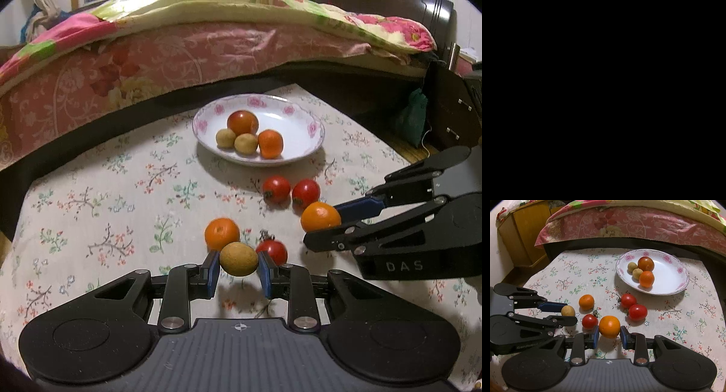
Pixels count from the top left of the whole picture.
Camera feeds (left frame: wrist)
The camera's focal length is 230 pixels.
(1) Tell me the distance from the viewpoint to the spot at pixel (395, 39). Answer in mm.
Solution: The camera sees the spot at pixel (395, 39) at a depth of 596 mm.
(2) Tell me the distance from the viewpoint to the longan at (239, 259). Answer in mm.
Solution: The camera sees the longan at (239, 259) at a depth of 143 mm.
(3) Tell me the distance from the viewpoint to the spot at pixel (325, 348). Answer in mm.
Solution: The camera sees the spot at pixel (325, 348) at a depth of 49 mm.
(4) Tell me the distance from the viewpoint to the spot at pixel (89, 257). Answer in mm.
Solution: The camera sees the spot at pixel (89, 257) at a depth of 186 mm.
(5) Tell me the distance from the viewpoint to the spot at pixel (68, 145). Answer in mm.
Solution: The camera sees the spot at pixel (68, 145) at a depth of 268 mm.
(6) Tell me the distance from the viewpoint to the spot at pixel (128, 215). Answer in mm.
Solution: The camera sees the spot at pixel (128, 215) at a depth of 225 mm.
